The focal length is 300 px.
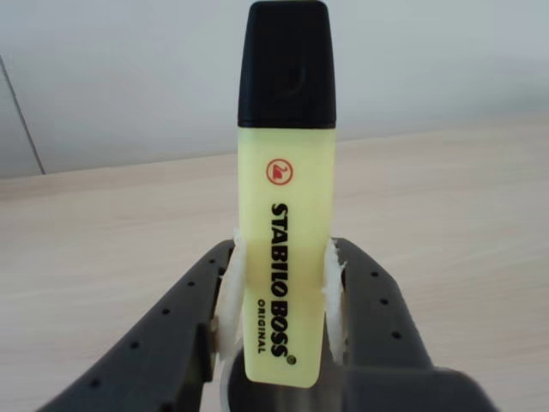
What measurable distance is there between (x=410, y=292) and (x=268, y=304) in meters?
0.255

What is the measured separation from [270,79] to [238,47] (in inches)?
17.49

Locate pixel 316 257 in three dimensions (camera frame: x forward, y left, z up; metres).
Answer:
(0.117, -0.026, -0.012)

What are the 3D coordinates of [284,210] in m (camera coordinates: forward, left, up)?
(0.113, -0.013, 0.006)

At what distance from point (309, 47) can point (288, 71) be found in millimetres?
11

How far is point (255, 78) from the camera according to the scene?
0.104 m

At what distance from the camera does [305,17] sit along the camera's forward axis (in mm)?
103

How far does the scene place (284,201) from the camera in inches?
4.41

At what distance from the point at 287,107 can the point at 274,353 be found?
0.100 metres

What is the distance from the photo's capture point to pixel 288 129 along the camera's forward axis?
105mm

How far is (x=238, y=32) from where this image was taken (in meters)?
0.470

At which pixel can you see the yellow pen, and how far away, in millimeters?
(285, 215), 113 millimeters

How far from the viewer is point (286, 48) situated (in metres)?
0.103

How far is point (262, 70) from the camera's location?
104 millimetres

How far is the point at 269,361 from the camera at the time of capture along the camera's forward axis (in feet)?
0.431
